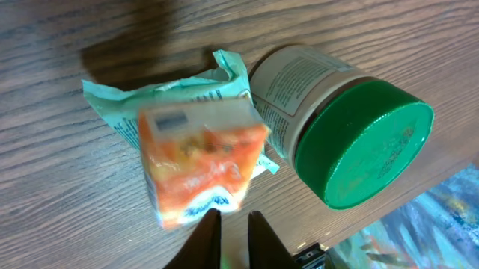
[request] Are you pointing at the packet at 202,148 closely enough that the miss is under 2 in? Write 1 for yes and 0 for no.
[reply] 1
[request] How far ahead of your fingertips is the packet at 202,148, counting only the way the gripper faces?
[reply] 2.0 cm
